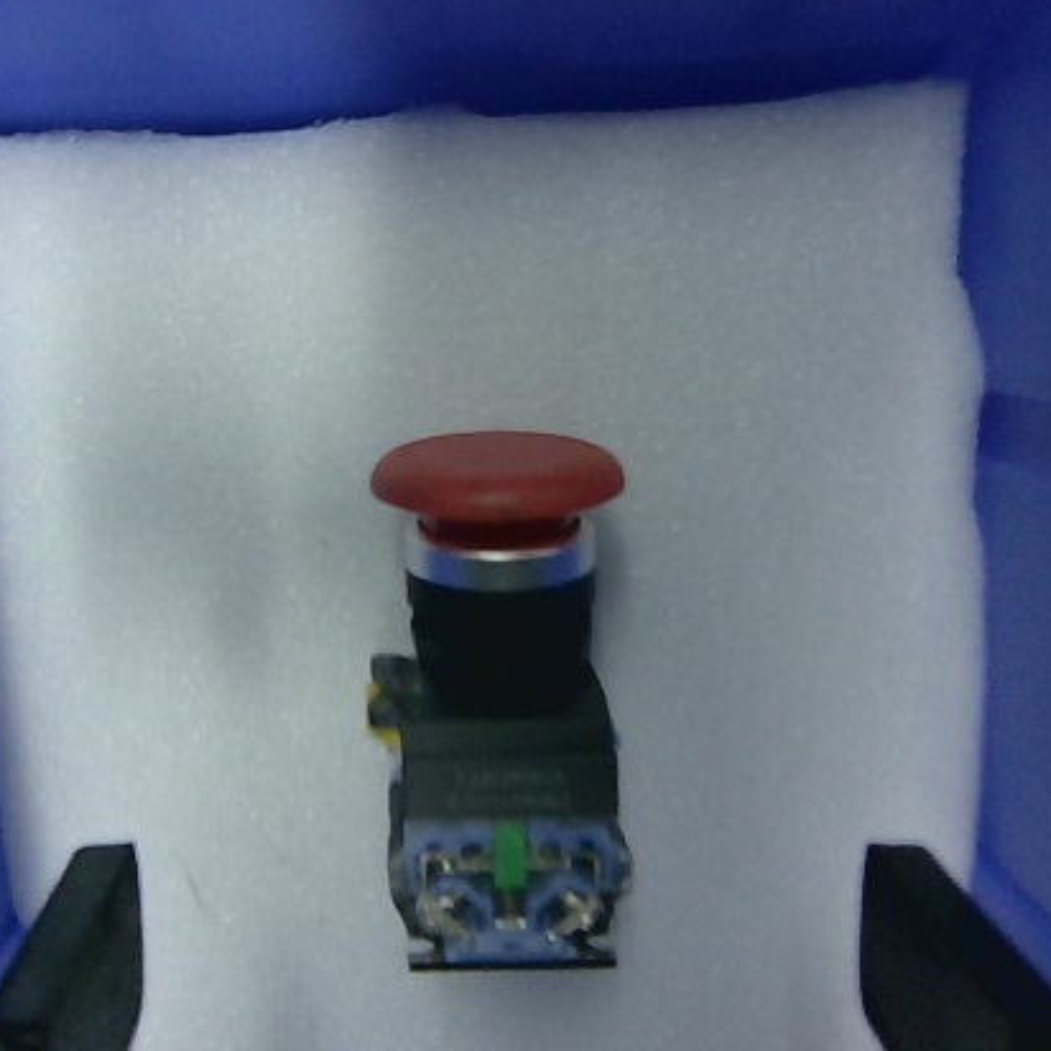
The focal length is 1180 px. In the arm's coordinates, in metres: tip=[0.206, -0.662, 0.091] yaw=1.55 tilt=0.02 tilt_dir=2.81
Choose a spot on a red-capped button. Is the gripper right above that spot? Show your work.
Red-capped button: pixel (498, 682)
Spot straight below the gripper: (503, 816)
Error right in the image ≈ 0.000 m
Error up in the image ≈ 0.020 m
Image right, in the arm's axes = (cos(yaw), sin(yaw)) = (cos(1.55), sin(1.55)) = (0.021, 1.000)
Image up, in the arm's axes = (-sin(yaw), cos(yaw)) = (-1.000, 0.021)
Move = error right * image right + error up * image up = 0.000 * (0.021, 1.000) + 0.020 * (-1.000, 0.021) = (-0.020, 0.000) m
New position = tip + move = (0.206, -0.662) + (-0.020, 0.000) = (0.186, -0.662) m
Length of the move = sqrt((-0.020)^2 + 0.000^2) = 0.02000 m
Lined up (within 0.02 m)? 0.02000 >= 0.02, so no
